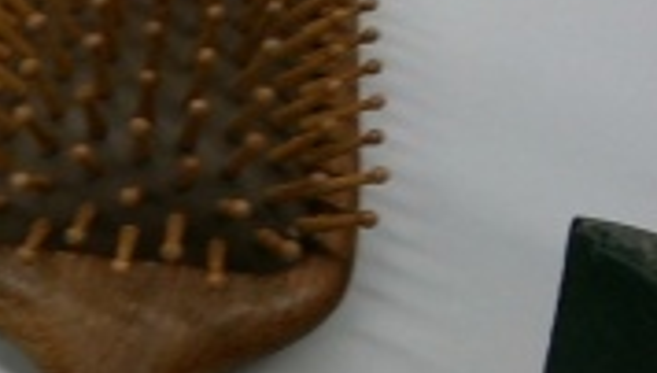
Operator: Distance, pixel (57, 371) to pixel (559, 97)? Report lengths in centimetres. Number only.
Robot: 12.9
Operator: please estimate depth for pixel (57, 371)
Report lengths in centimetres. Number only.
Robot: 12.6
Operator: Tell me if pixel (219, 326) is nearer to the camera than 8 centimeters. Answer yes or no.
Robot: no
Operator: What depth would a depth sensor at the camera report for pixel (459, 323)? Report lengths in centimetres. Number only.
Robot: 16.4
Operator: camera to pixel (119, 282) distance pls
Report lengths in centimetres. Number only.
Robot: 13.5
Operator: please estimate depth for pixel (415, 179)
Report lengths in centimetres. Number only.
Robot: 17.8
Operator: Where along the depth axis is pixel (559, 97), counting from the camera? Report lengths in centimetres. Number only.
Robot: 19.8
